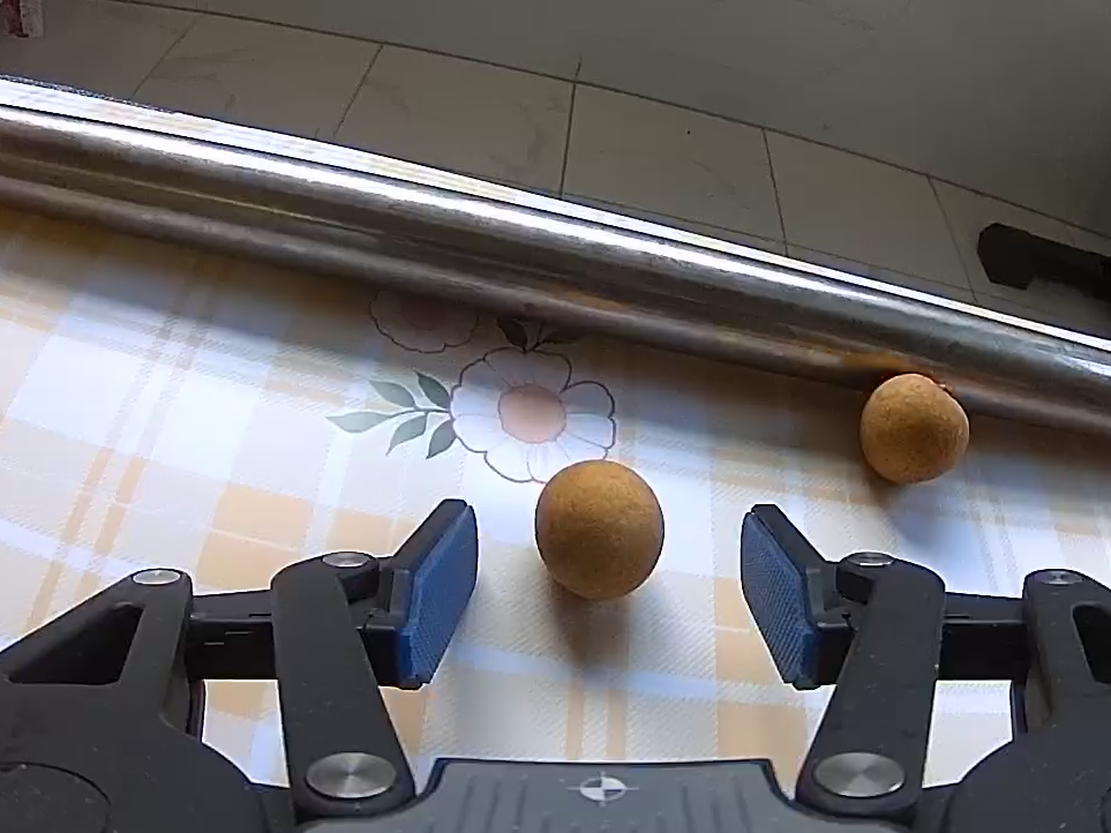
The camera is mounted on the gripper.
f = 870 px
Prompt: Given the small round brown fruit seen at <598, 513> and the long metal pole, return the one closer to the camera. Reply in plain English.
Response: The small round brown fruit, by the look of it.

